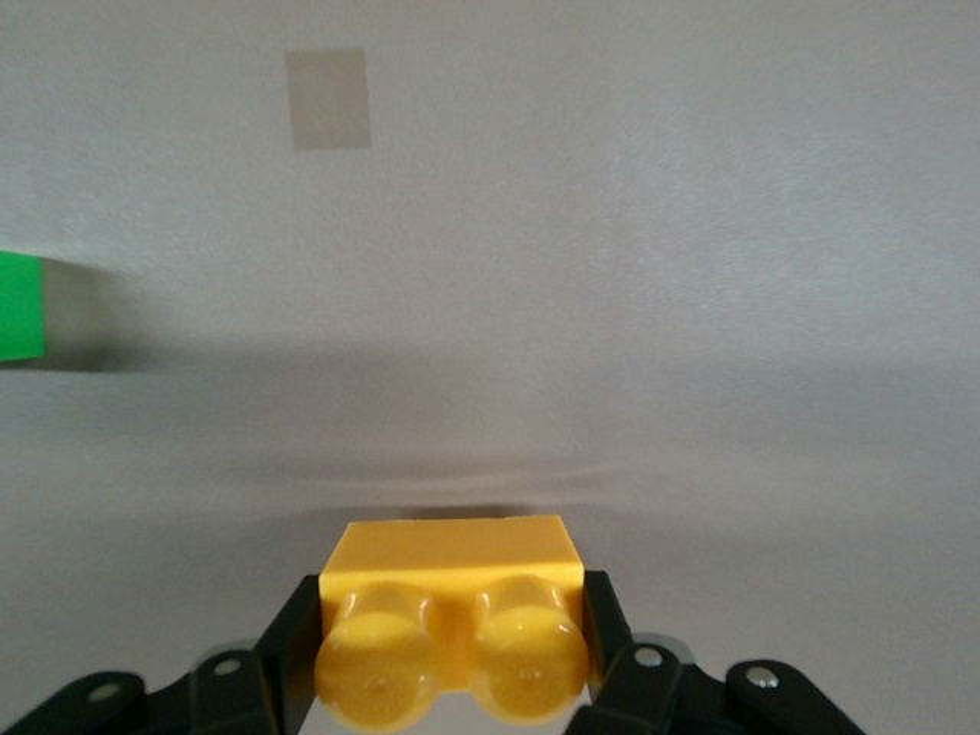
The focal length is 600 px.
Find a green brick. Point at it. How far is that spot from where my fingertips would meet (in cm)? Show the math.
Where the fingertips would meet: at (457, 598), depth ≈ 16.4 cm
Green brick: at (20, 305), depth ≈ 17.2 cm
Ahead = object depth - fingertip depth = 17.2 - 16.4 = 0.8 cm
Right of the fingertips ≈ -12.8 cm
Down from the fingertips ≈ -8.2 cm
Total distance = sqrt(ahead^2 + right^2 + down^2) = sqrt(0.8^2 + (-12.8)^2 + (-8.2)^2) = 15.2 cm
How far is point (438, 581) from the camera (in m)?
0.138
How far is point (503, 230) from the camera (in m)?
0.189
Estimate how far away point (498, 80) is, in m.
0.184
